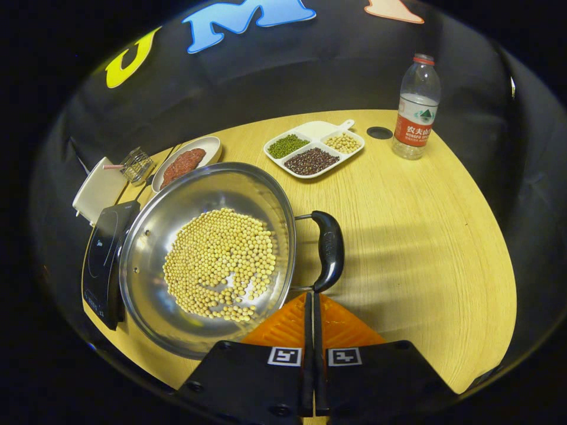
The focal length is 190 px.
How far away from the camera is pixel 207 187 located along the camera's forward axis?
277mm

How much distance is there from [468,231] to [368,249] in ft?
0.501

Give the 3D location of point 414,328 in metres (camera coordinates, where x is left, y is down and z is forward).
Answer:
(-0.129, 0.138, 0.125)

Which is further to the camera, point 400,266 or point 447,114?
point 447,114

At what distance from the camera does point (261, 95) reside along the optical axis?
0.430 metres

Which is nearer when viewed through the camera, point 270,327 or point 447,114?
point 270,327

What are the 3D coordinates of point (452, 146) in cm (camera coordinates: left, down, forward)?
(-54.3, -26.0, 40.4)

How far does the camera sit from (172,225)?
285 mm

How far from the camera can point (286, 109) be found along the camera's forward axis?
466 millimetres

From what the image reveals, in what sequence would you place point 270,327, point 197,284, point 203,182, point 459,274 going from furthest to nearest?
point 203,182
point 197,284
point 459,274
point 270,327

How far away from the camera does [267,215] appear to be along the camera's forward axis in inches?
9.48

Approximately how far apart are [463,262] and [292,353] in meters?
0.229

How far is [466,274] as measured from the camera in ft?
0.438

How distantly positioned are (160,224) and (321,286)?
0.928 ft

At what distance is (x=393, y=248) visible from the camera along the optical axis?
0.190 meters

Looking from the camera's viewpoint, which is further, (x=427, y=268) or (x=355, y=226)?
(x=355, y=226)

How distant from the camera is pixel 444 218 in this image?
0.187 meters

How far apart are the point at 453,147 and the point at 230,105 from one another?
0.723 m

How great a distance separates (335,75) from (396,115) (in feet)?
0.664

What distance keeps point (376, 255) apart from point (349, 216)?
2.67 inches

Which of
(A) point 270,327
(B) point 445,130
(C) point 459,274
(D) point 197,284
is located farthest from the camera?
(B) point 445,130

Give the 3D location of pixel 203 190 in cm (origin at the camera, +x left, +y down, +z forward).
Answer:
(12.8, -3.9, 28.2)

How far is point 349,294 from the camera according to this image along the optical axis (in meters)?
0.175
